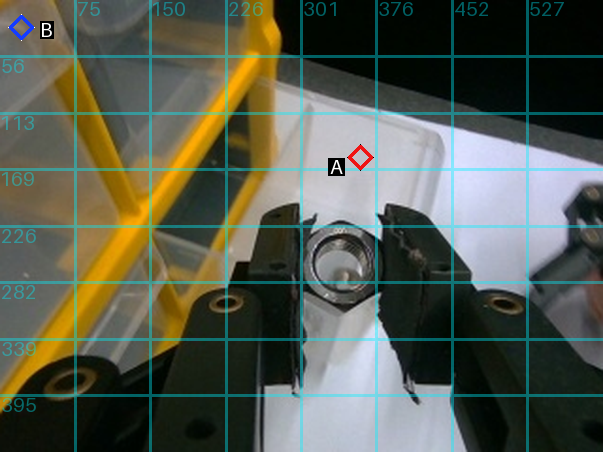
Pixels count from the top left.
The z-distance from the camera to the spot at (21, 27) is 0.086 m.
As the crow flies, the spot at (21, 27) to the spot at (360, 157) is 0.195 m.
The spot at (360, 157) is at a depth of 0.255 m.
